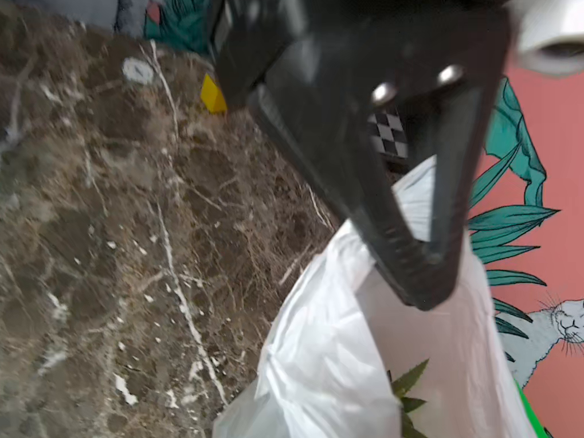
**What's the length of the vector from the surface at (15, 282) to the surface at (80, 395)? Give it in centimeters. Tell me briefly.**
Best guess: 12.1 cm.

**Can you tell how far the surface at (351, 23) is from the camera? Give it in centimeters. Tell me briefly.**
Close to 8.7 cm.

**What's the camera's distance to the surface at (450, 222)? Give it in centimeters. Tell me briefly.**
About 11.3 cm from the camera.

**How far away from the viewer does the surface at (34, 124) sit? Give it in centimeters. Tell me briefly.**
The camera is 50.3 cm from the surface at (34, 124).

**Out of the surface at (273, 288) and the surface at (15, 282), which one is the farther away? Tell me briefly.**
the surface at (273, 288)

